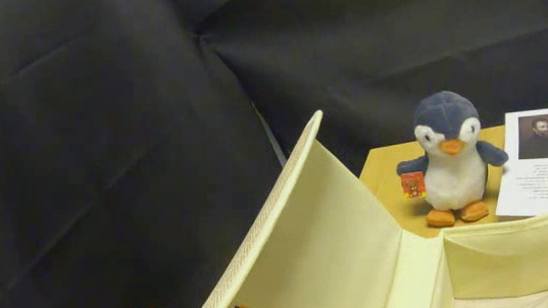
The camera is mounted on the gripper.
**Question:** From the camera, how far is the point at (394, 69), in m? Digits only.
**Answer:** 0.794

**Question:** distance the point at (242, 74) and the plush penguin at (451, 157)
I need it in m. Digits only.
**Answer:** 0.721

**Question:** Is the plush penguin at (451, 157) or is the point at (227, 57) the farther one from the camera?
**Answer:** point at (227, 57)

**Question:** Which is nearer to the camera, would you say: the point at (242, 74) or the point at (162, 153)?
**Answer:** point at (162, 153)

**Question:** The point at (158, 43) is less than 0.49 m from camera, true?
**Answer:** no

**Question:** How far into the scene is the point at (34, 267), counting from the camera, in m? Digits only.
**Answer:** 0.472

